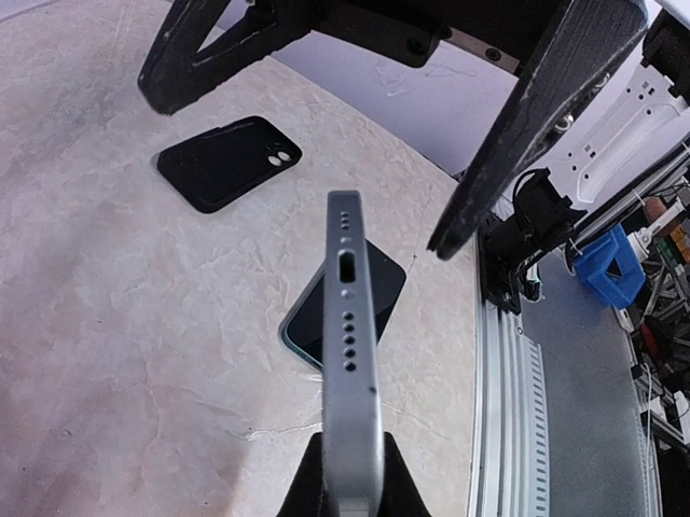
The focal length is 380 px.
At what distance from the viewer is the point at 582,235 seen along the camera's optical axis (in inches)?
27.03

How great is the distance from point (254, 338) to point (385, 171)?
31.4cm

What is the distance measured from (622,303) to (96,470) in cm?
91.1

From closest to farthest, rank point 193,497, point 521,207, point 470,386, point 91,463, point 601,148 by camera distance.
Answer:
point 91,463 → point 193,497 → point 470,386 → point 601,148 → point 521,207

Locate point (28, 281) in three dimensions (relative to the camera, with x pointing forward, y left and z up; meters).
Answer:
(0.187, 0.206, -0.014)

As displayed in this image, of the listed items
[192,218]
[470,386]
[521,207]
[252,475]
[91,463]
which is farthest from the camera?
[521,207]

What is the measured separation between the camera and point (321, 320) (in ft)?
0.979

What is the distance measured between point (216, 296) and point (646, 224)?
57.22 inches

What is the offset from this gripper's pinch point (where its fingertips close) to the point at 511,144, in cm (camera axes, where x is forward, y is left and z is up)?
(-2.6, -3.2, 7.3)

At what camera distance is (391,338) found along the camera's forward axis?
1.093ft

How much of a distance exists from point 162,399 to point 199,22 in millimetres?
204

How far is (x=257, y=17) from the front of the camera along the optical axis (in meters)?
0.110

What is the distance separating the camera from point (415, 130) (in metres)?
0.641

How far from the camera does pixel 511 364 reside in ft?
1.322

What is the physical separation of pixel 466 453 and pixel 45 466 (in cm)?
32.1

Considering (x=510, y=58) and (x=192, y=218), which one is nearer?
(x=510, y=58)

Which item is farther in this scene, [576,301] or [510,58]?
[576,301]

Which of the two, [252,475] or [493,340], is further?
[493,340]

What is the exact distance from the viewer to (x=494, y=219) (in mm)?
585

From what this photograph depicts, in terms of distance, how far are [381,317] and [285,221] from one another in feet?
0.401

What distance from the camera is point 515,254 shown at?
0.478 meters

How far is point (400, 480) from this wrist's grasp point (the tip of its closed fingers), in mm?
29

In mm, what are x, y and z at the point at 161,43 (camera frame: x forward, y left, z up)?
(79, 47, 55)

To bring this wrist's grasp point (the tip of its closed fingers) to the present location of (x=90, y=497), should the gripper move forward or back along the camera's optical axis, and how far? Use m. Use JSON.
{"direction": "forward", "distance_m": 0.051}

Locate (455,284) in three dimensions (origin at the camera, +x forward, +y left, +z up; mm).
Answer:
(434, -128, -30)

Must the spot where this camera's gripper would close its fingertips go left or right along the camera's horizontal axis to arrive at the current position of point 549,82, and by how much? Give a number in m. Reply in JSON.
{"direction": "right", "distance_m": 0.039}

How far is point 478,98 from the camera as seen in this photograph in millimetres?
575
